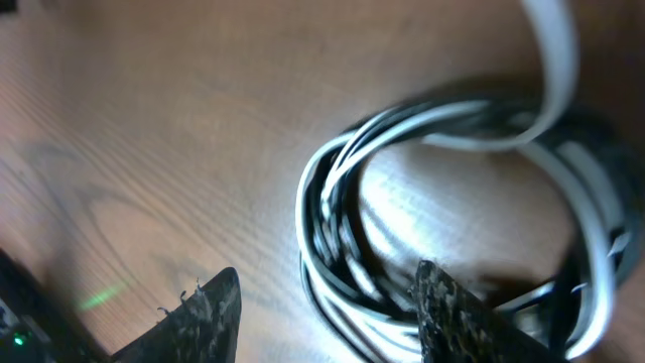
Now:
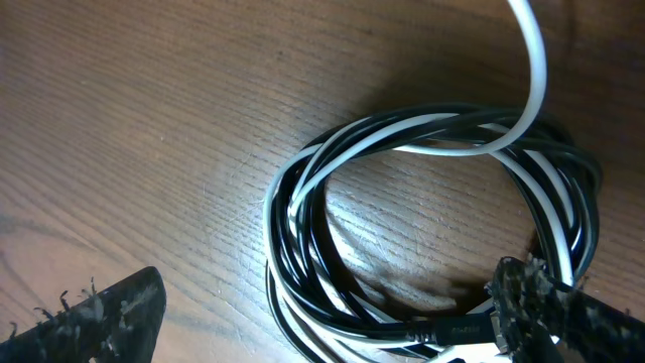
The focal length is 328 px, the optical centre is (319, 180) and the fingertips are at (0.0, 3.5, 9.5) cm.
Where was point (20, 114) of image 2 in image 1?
[107, 96]
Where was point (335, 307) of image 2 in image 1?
[361, 289]
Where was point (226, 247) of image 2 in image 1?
[269, 224]
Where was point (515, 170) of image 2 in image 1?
[549, 166]
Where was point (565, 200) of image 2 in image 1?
[606, 200]
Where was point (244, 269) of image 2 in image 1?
[284, 245]
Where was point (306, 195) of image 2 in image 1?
[338, 180]
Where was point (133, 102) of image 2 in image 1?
[194, 90]
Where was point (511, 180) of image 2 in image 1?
[549, 177]
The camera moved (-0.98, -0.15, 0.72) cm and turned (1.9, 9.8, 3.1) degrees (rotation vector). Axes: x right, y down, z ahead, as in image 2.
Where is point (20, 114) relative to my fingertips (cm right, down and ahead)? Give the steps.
Same point in image 1: (107, 96)
Lens distortion: small
With the camera's turn undone = (107, 96) rotated by (-1.9, -9.8, -3.1) degrees = (14, 111)
Parallax in x = 14 - 20 = -6 px, too small to triangulate
Depth ≈ 19.5 cm
Right of the camera ≈ -18.0 cm
Down from the camera ≈ -4.0 cm
Offset = (right, down, depth) - fingertips = (-18.0, -4.0, 19.5) - (0.0, 3.5, 9.5) = (-18.0, -7.5, 10.0) cm
Between the fingers? no
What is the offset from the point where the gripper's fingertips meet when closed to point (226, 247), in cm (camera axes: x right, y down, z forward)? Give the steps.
Same point in image 1: (269, 224)
Lens distortion: small
With the camera's turn undone = (269, 224) rotated by (-1.9, -9.8, -3.1) degrees = (212, 242)
Parallax in x = 212 - 226 = -14 px
Pixels from centre = 212 - 319 = -107 px
Depth = (focal length × move right - pixels from centre × move ahead) / parallax = (328 × (-0.98) - (-107) × 0.72) / (-14) = (-321.44 - (-77.04)) / (-14) = -244.4 / (-14) = 17.5 cm
Right of the camera = (x - centre x) × depth / focal length = (226 - 319) × 17.5 / 328 = -5.0 cm
Down from the camera = (y - centre y) × depth / focal length = (247 - 180) × 17.5 / 328 = 3.6 cm
Offset = (right, down, depth) - fingertips = (-5.0, 3.6, 17.5) - (0.0, 3.5, 9.5) = (-5.0, 0.1, 8.0) cm
Between the fingers? no
